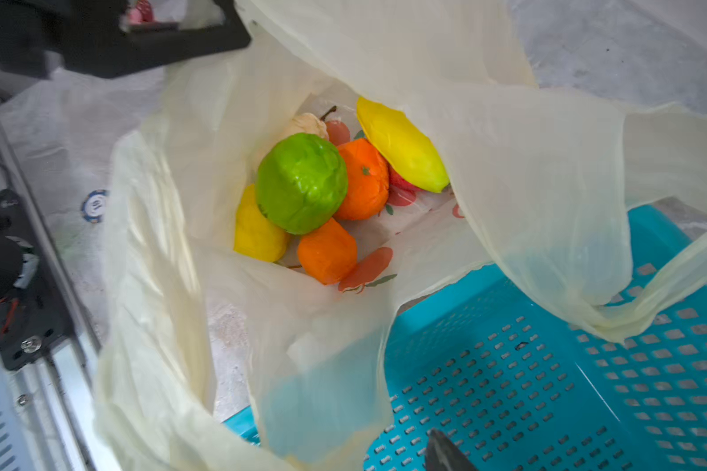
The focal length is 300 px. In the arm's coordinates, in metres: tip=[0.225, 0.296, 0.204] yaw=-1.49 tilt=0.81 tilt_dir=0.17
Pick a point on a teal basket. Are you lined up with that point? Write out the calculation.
Teal basket: pixel (603, 432)
Going straight down, the gripper lands at: (308, 445)
Offset right in the picture ≈ 0.227 m
Offset up in the picture ≈ -0.017 m, after correcting for the viewing angle (in raw pixels, the point is above the landing spot)
Picture right, in the arm's axes = (cos(yaw), sin(yaw)) = (cos(-1.49), sin(-1.49)) = (0.081, -0.997)
Picture up, in the arm's axes = (-sin(yaw), cos(yaw)) = (0.997, 0.081)
Move = offset right × picture right + offset up × picture up = 0.227 × (0.081, -0.997) + (-0.017) × (0.997, 0.081) = (0.001, -0.228) m
Target = tip + move = (0.225, 0.296) + (0.001, -0.228) = (0.226, 0.068) m
Distance to move = √(0.001² + (-0.228)²) = 0.228 m
Lined up (within 0.02 m)? 0.228 ≥ 0.02, so no
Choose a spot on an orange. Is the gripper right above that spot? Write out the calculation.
Orange: pixel (327, 252)
Going straight down, the gripper lands at: (308, 445)
Offset right in the picture ≈ 0.005 m
Offset up in the picture ≈ 0.120 m
Picture right, in the arm's axes = (cos(yaw), sin(yaw)) = (cos(-1.49), sin(-1.49)) = (0.081, -0.997)
Picture up, in the arm's axes = (-sin(yaw), cos(yaw)) = (0.997, 0.081)
Move = offset right × picture right + offset up × picture up = 0.005 × (0.081, -0.997) + 0.120 × (0.997, 0.081) = (0.120, 0.005) m
Target = tip + move = (0.225, 0.296) + (0.120, 0.005) = (0.345, 0.301) m
Distance to move = √(0.120² + 0.005²) = 0.120 m
Lined up (within 0.02 m)? 0.120 ≥ 0.02, so no
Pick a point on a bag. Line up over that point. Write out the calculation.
Bag: pixel (553, 158)
Going straight down, the gripper lands at: (308, 445)
Offset right in the picture ≈ 0.119 m
Offset up in the picture ≈ 0.114 m
Picture right, in the arm's axes = (cos(yaw), sin(yaw)) = (cos(-1.49), sin(-1.49)) = (0.081, -0.997)
Picture up, in the arm's axes = (-sin(yaw), cos(yaw)) = (0.997, 0.081)
Move = offset right × picture right + offset up × picture up = 0.119 × (0.081, -0.997) + 0.114 × (0.997, 0.081) = (0.123, -0.109) m
Target = tip + move = (0.225, 0.296) + (0.123, -0.109) = (0.348, 0.187) m
Distance to move = √(0.123² + (-0.109)²) = 0.164 m
Lined up already (within 0.02 m)? 0.164 ≥ 0.02, so no
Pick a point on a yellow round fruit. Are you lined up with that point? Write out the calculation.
Yellow round fruit: pixel (262, 241)
Going straight down, the gripper lands at: (308, 445)
Offset right in the picture ≈ -0.051 m
Offset up in the picture ≈ 0.128 m
Picture right, in the arm's axes = (cos(yaw), sin(yaw)) = (cos(-1.49), sin(-1.49)) = (0.081, -0.997)
Picture up, in the arm's axes = (-sin(yaw), cos(yaw)) = (0.997, 0.081)
Move = offset right × picture right + offset up × picture up = -0.051 × (0.081, -0.997) + 0.128 × (0.997, 0.081) = (0.123, 0.061) m
Target = tip + move = (0.225, 0.296) + (0.123, 0.061) = (0.348, 0.357) m
Distance to move = √(0.123² + 0.061²) = 0.137 m
Lined up (within 0.02 m)? 0.137 ≥ 0.02, so no
